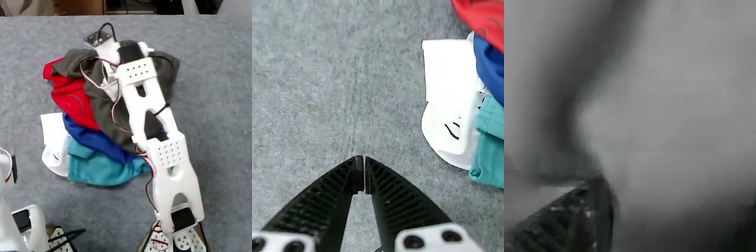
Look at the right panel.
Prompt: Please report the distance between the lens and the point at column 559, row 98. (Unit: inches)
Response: Approximately 5.3 inches.

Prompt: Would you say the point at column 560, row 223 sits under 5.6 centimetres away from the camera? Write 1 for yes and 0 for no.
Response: 0

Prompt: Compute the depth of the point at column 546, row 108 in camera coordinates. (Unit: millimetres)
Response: Approximately 136 millimetres.

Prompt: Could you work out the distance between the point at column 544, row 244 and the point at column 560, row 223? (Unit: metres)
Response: Approximately 0.010 metres.

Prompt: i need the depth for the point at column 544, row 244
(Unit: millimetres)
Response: Approximately 107 millimetres.

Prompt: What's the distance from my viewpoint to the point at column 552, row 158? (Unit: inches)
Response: Approximately 5.7 inches.

